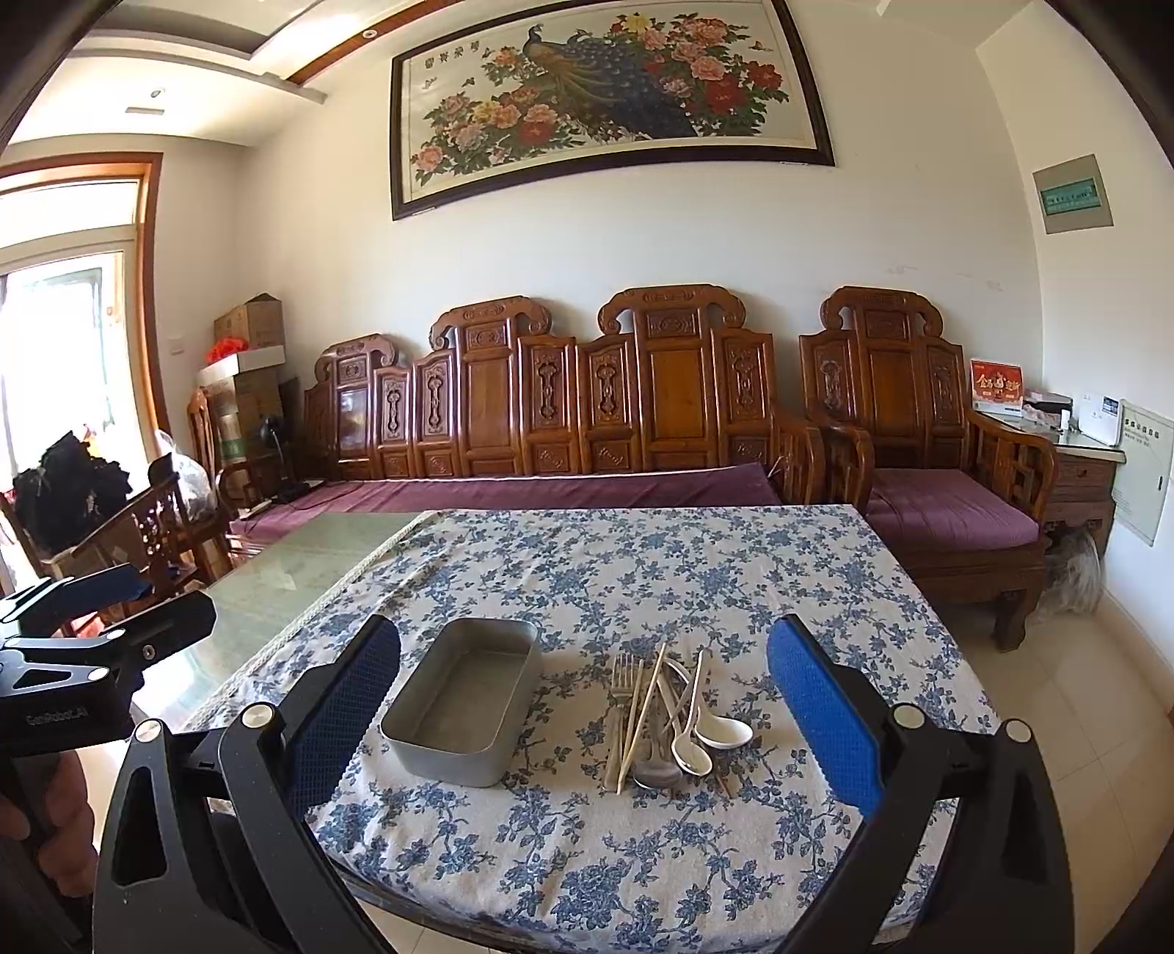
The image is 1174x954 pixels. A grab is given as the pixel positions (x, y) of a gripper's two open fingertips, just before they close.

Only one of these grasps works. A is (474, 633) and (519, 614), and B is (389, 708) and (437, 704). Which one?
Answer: B

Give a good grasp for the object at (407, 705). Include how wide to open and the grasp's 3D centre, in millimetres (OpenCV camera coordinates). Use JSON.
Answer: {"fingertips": [[506, 699], [542, 701]], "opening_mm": 40, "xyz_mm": [-63, 215, 438]}

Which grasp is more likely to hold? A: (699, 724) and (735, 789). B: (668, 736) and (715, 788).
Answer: B

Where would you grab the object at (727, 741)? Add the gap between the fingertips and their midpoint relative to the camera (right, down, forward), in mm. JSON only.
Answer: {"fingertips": [[682, 710], [733, 762]], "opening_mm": 87, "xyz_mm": [119, 234, 386]}

